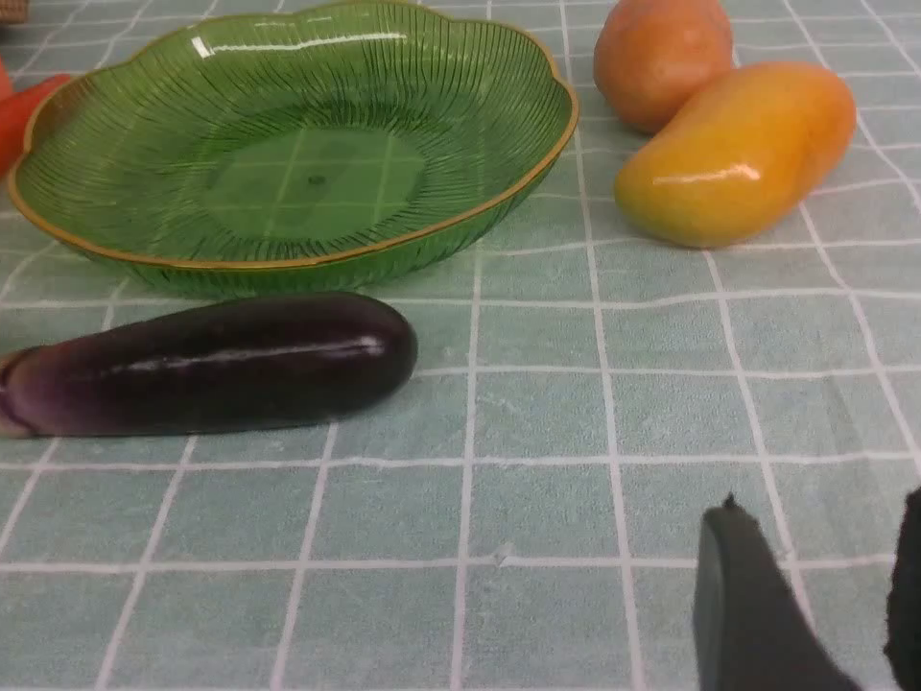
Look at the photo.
Moving the eggplant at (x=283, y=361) toward the mango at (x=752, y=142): is that a move to the left or to the right in this view?
=> Right
Image-space vertical direction of the mango relative to the eggplant: up or down?
=> Up
Is the mango less wide than 31 mm? Return a boolean.
=> False
